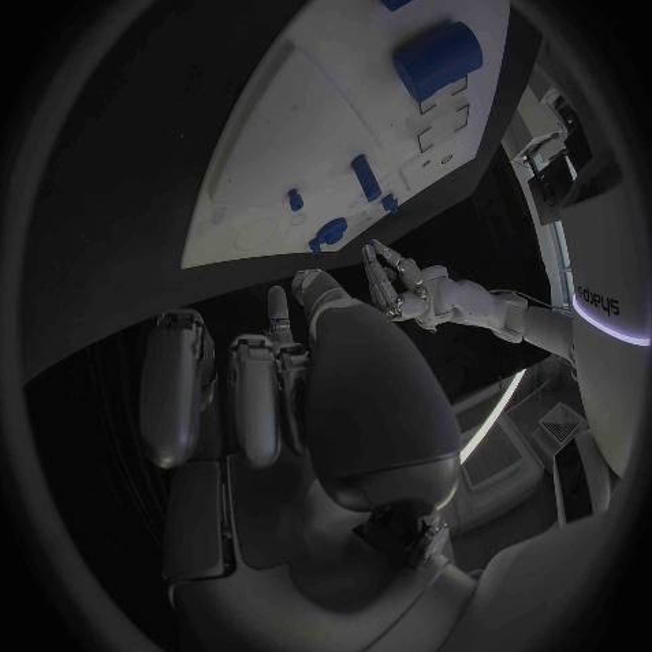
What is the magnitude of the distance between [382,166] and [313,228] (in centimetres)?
13.5

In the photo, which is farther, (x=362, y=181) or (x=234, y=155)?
(x=362, y=181)

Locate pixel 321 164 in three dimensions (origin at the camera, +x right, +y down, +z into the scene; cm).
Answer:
(-0.3, -11.7, 14.3)

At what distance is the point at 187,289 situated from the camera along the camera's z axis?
0.231 meters

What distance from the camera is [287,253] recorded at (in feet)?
1.090

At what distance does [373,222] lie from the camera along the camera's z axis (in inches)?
15.45

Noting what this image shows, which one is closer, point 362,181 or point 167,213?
point 167,213

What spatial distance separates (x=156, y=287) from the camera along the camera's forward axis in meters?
0.176

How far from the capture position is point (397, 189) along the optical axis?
0.274 m

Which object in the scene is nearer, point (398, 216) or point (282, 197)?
point (282, 197)

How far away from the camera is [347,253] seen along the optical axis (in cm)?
55.7

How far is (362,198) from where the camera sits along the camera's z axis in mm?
265

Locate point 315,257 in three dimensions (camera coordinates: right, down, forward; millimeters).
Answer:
(-26, -135, 440)

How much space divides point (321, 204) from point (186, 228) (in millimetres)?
166

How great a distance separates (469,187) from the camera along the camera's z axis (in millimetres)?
444

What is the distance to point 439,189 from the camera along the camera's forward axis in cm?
37.1

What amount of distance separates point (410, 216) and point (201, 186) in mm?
556

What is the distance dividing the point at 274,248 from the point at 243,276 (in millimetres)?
85

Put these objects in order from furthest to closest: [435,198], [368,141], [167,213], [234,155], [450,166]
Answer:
[435,198] → [450,166] → [368,141] → [167,213] → [234,155]

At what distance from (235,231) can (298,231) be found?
10.9cm

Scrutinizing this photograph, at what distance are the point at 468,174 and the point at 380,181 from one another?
346 millimetres

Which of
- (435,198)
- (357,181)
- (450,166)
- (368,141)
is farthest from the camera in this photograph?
(435,198)

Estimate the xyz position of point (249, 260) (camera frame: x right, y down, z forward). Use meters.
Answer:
(-0.124, -0.086, 0.276)
